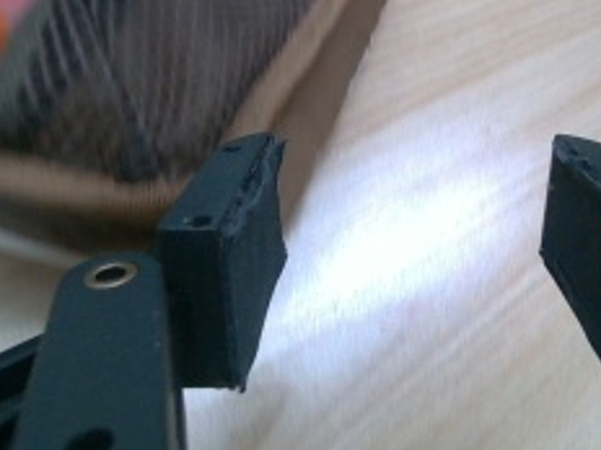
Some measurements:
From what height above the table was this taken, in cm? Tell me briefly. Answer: The lens's height over the table is 14.1cm.
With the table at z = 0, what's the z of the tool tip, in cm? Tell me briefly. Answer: To bring its tips level with the table, the hand must descend 5.8cm.
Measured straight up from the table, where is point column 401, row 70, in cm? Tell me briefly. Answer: Point column 401, row 70 is 0.0cm above the table.
